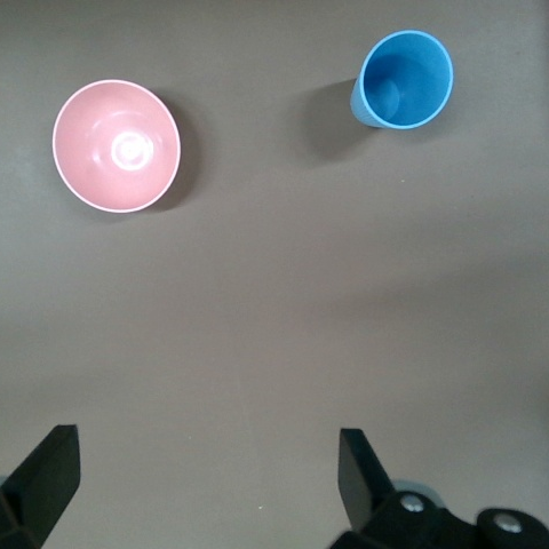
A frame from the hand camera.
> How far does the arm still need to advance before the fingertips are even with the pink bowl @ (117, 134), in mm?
360 millimetres.
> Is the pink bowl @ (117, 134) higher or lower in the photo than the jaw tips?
Higher.
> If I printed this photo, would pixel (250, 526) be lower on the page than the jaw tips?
Yes.
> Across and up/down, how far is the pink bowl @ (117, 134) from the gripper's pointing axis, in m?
Left: 0.128 metres, up: 0.180 metres.
